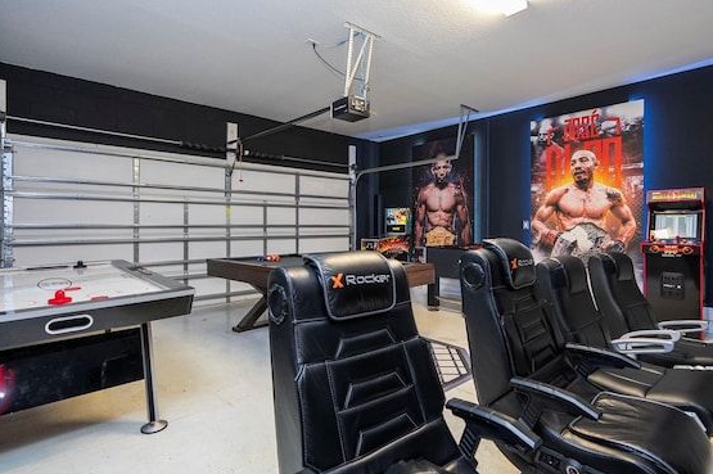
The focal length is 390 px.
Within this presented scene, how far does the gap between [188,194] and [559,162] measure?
214 inches

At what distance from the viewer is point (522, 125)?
597 centimetres

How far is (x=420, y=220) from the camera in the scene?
747cm

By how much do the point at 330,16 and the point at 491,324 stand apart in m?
2.91

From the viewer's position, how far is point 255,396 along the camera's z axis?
9.58 ft

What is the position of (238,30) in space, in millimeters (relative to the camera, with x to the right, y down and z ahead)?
(-1105, -1940, 3575)

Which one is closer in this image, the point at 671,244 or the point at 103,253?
the point at 671,244

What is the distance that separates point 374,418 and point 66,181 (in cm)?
514

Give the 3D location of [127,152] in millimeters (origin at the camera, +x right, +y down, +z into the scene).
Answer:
(-3034, -1132, 5166)

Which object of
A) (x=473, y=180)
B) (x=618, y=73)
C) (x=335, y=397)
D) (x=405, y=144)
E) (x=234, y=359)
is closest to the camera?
(x=335, y=397)

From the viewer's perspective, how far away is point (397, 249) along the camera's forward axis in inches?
290

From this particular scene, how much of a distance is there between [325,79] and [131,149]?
111 inches

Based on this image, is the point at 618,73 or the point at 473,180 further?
the point at 473,180

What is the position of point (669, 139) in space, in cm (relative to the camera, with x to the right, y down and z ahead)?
(383, -120, 458)

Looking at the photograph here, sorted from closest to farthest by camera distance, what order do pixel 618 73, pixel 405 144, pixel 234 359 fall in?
pixel 234 359, pixel 618 73, pixel 405 144

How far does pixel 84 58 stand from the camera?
4.24 meters

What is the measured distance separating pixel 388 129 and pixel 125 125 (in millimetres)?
4332

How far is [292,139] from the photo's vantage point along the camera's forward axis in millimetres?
6891

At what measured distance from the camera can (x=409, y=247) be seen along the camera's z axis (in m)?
7.51

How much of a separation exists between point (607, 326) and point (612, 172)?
3246mm

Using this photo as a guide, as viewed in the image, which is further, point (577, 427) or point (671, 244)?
point (671, 244)

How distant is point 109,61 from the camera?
4.29 metres

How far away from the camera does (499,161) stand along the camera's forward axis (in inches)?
248
